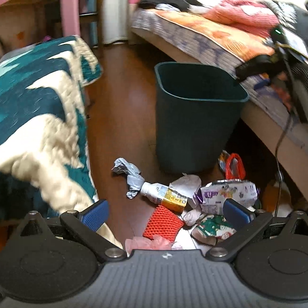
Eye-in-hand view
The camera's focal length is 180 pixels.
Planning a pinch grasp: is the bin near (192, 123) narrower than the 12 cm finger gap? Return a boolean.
False
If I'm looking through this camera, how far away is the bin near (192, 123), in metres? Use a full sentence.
From the viewpoint of this photo, the bin near (192, 123) is 0.392 m away.
